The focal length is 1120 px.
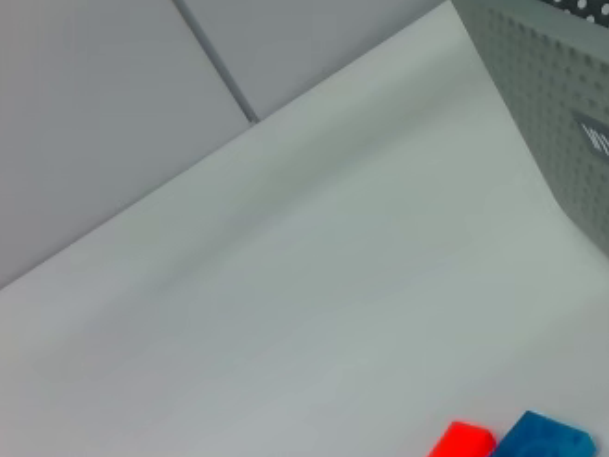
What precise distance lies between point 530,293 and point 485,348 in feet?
0.117

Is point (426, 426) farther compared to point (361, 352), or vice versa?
point (361, 352)

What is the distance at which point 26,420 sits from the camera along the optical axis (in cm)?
65.4

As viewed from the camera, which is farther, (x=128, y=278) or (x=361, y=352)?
(x=128, y=278)

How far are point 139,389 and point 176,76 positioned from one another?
0.874 ft

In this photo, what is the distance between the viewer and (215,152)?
82.1 centimetres

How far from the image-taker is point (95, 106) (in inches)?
31.14

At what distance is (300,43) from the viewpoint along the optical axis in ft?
2.681

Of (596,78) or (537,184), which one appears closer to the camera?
(596,78)

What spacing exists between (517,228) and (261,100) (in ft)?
1.037

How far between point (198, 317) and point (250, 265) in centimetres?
4.4

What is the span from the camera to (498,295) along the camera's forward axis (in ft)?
1.721

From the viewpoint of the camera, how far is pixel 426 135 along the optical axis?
0.679m

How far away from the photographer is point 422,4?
830 mm

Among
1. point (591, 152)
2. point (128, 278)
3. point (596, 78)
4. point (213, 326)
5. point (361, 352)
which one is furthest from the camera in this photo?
point (128, 278)

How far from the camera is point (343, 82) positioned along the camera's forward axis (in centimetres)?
80.3

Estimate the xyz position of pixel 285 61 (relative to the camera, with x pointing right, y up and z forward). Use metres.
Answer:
(-0.014, 0.122, 0.819)

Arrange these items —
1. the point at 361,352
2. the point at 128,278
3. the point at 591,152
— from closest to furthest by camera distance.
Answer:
1. the point at 591,152
2. the point at 361,352
3. the point at 128,278

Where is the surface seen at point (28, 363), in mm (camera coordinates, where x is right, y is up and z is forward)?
(-170, -83, 708)

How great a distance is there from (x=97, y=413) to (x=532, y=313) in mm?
254

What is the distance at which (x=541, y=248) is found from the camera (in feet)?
1.756

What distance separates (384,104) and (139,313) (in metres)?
0.211

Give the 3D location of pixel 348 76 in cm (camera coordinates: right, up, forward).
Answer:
(3.2, 11.0, 80.6)
